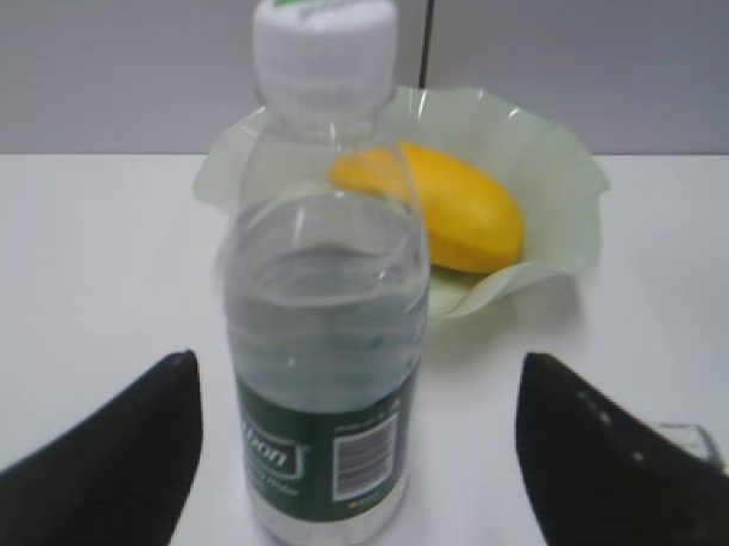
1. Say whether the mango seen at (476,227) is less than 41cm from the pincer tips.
Yes
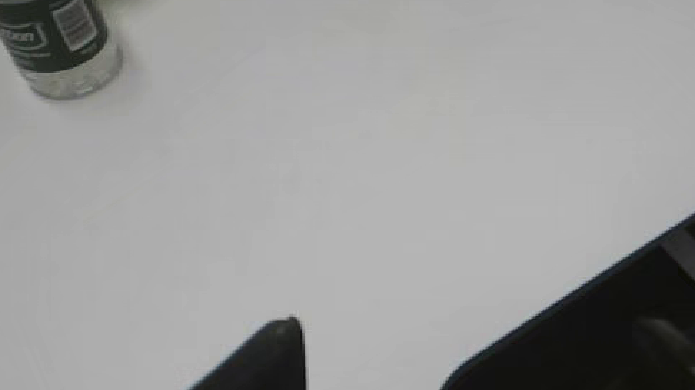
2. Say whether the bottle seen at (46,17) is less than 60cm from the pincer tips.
Yes
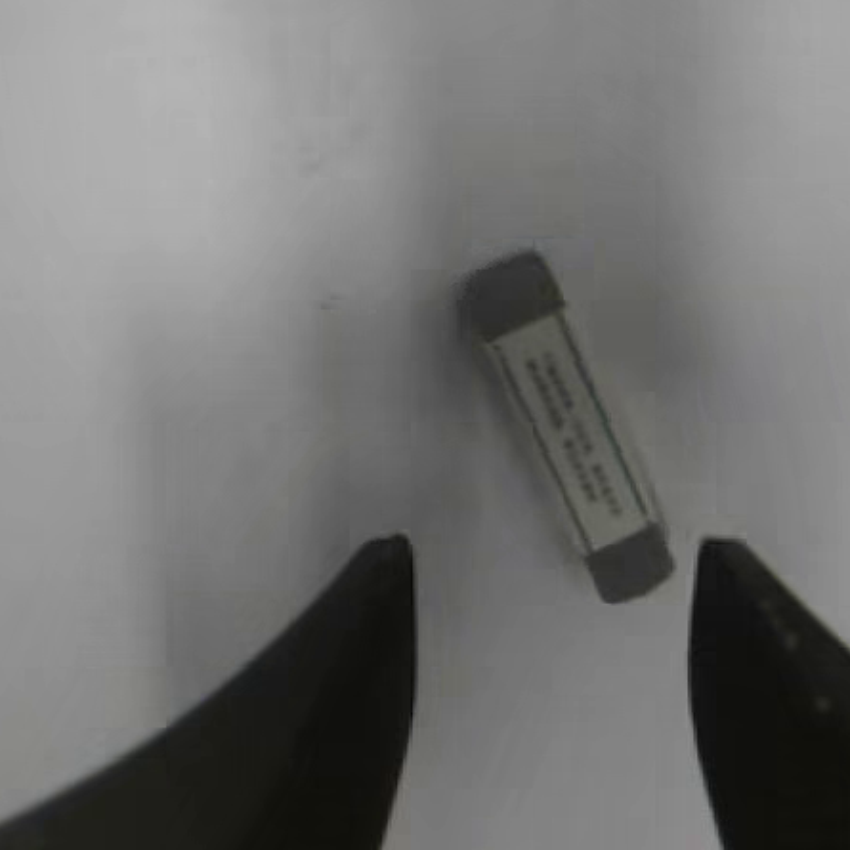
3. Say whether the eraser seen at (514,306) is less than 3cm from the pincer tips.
No
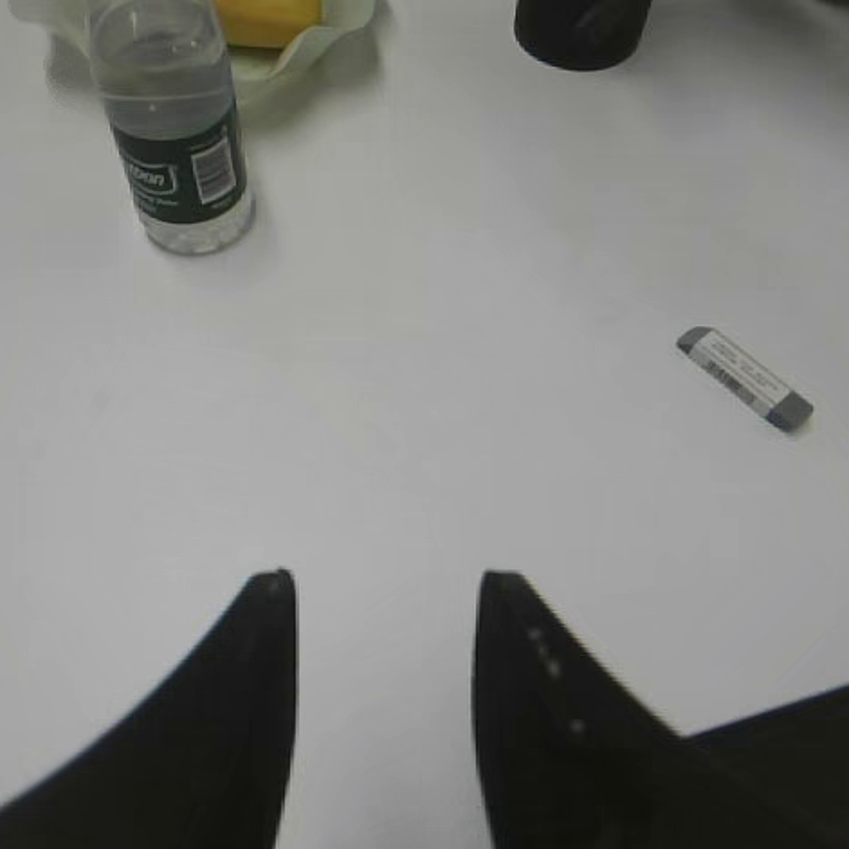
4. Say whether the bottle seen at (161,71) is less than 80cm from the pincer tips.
Yes
